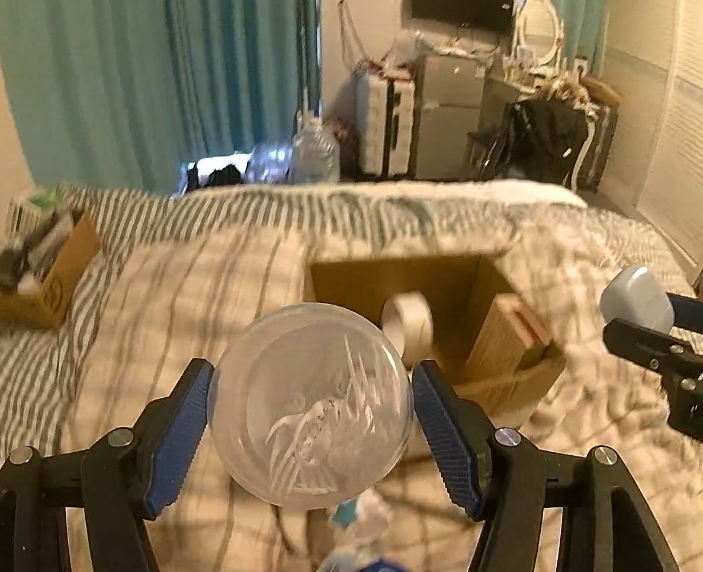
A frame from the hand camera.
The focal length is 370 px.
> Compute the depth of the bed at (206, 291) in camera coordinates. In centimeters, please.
40.6 centimeters
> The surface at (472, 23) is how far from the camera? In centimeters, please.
184.2 centimeters
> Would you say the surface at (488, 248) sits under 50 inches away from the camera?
Yep
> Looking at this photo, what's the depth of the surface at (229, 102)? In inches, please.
81.3 inches
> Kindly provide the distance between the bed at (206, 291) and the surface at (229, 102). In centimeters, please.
213.3 centimeters
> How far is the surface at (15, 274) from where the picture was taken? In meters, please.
0.375 meters
